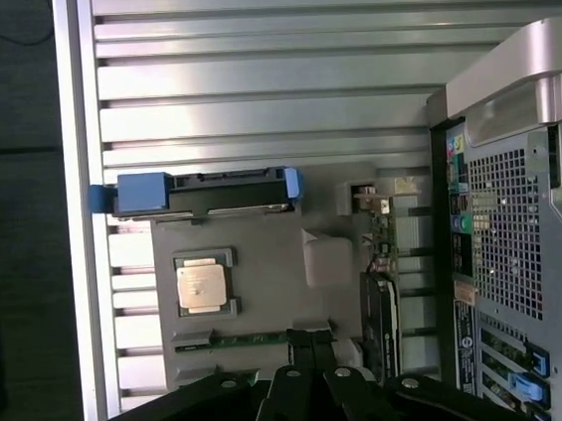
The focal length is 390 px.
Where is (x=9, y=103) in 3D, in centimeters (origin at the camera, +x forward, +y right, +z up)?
(124.1, -84.2, 33.2)

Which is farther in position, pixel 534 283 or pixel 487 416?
pixel 534 283

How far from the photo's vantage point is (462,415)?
8.3 cm

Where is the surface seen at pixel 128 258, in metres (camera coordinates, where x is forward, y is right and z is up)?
(0.379, -0.146, -0.047)

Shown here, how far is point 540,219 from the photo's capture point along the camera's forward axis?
0.768 ft

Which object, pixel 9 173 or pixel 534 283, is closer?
pixel 534 283

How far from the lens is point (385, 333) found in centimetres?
29.8

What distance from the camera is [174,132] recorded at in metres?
0.380

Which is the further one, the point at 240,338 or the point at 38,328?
the point at 38,328

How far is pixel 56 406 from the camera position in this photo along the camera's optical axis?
4.016 ft

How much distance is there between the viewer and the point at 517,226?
0.258m

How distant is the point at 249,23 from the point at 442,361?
1.232 ft

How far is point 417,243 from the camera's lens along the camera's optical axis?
0.380 metres

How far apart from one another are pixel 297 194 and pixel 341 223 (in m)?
0.167

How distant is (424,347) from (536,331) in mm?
151

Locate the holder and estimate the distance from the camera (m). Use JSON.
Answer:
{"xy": [275, 266], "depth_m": 0.371}

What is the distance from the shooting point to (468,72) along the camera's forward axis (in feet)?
0.932

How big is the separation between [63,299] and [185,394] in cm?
133.0
